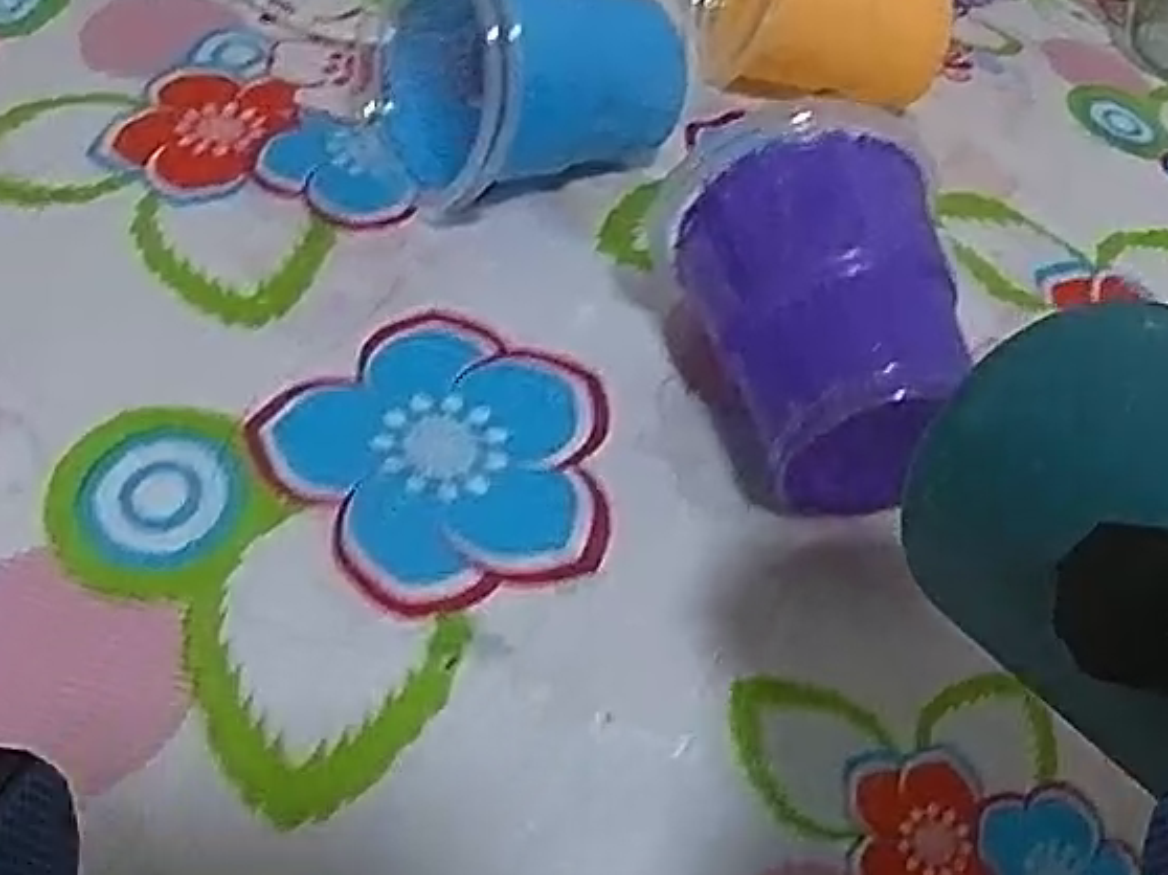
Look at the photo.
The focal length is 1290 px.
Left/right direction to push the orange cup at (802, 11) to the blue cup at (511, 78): left.
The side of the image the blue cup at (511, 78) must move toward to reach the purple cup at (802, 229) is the right.
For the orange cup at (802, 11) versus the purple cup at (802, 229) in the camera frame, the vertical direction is up.
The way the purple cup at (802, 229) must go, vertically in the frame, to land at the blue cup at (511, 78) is up.
